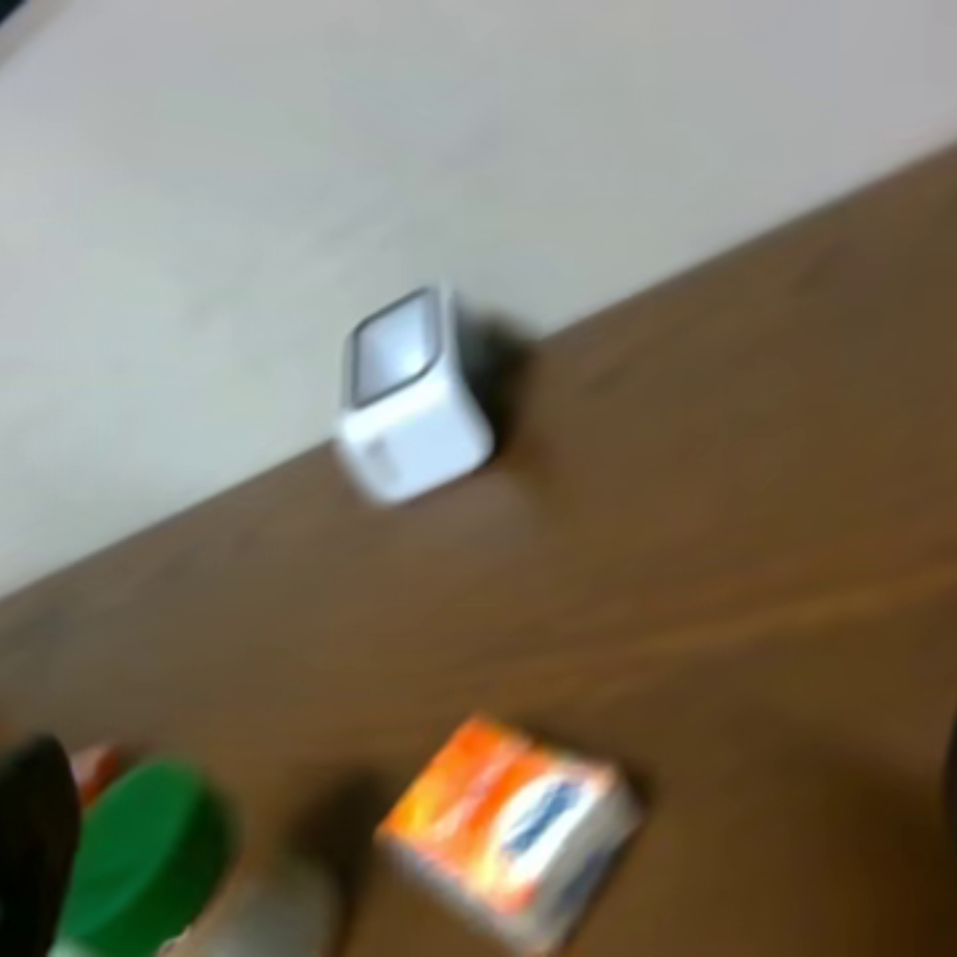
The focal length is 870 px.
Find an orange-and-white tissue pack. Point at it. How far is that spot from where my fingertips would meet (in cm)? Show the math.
Where the fingertips would meet: at (490, 792), depth ≈ 9.5 cm
Orange-and-white tissue pack: at (514, 820), depth ≈ 26.8 cm
Forward = object depth - fingertip depth = 26.8 - 9.5 = 17.3 cm
Right of the fingertips ≈ 0.7 cm
Down from the fingertips ≈ 7.2 cm
Straight-line distance = sqrt(forward^2 + right^2 + down^2) = sqrt(17.3^2 + 0.7^2 + 7.2^2) = 18.8 cm
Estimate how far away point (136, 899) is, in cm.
25.4
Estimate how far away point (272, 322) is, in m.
0.67
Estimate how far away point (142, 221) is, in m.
0.63
